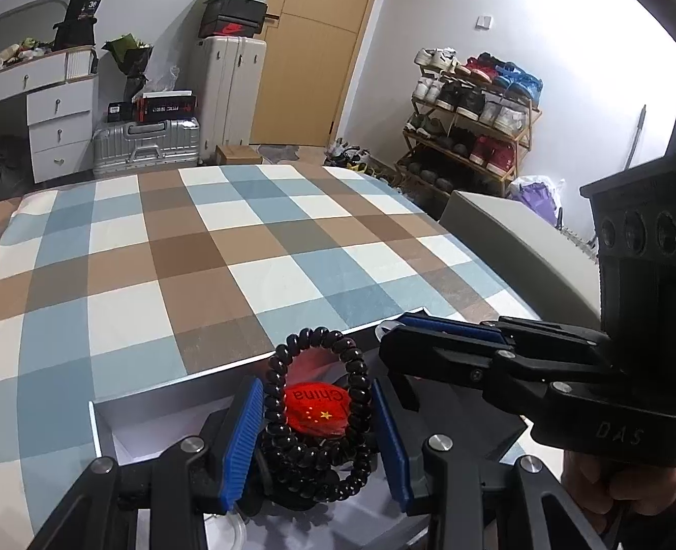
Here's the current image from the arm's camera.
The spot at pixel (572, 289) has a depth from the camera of 0.361 meters.
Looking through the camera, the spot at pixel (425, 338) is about 0.112 meters away.
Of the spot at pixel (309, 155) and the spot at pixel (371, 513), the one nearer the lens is the spot at pixel (371, 513).
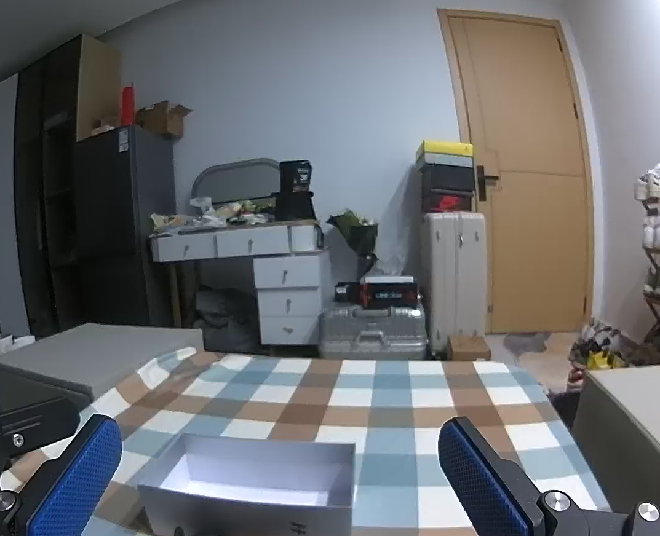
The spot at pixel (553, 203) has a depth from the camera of 2.086 meters.
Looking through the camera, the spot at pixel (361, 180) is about 2.251 meters away.
